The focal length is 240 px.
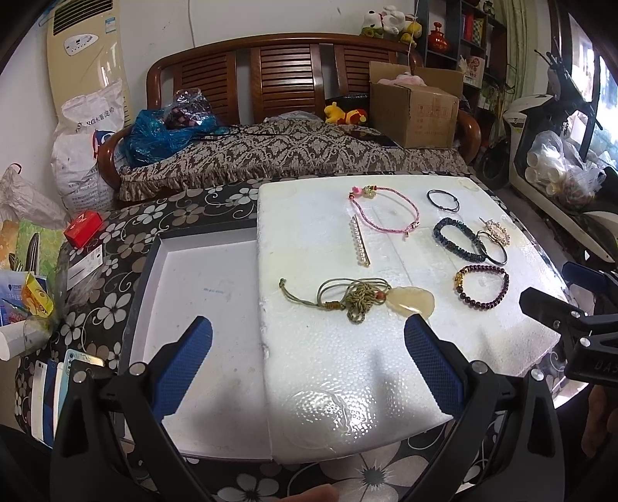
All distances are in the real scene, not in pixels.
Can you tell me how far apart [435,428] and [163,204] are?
0.594 meters

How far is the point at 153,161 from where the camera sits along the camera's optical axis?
826 mm

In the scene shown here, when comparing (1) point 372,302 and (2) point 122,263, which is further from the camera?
(2) point 122,263

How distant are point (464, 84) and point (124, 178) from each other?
2.217m

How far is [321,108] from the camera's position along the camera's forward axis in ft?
3.653

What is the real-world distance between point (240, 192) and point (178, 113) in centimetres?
91.6

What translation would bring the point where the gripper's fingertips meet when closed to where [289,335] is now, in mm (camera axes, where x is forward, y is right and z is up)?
(27, -11, -22)

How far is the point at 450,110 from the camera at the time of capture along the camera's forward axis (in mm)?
745

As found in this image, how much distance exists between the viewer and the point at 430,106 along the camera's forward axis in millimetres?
729

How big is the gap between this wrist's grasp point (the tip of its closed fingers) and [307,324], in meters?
0.036

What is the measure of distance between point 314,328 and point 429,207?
0.201 m

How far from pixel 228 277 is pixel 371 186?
0.217m

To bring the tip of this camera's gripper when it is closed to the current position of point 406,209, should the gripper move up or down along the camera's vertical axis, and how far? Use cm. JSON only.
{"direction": "up", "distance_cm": 8.5}

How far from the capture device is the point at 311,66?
1.017m

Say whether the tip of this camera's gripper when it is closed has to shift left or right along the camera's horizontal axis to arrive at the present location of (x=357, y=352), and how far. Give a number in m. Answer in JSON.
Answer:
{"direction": "right", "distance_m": 0.035}

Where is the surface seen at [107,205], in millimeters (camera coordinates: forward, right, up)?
(784, -898, 219)

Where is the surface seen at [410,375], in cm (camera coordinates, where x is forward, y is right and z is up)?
(13.3, 7.0, -8.1)

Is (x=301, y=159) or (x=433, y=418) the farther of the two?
(x=301, y=159)

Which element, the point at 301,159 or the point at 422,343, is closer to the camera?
the point at 422,343

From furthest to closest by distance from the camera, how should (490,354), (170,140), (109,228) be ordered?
(170,140)
(109,228)
(490,354)

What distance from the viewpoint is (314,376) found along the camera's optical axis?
138 millimetres

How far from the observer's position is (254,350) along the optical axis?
23.8 cm

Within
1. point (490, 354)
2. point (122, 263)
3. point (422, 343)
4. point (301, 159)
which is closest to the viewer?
point (422, 343)

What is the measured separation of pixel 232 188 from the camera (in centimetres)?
46.5

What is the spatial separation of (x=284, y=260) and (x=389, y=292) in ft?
0.301

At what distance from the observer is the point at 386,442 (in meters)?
0.105

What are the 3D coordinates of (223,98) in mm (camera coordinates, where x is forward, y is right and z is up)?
(1038, -444, 844)
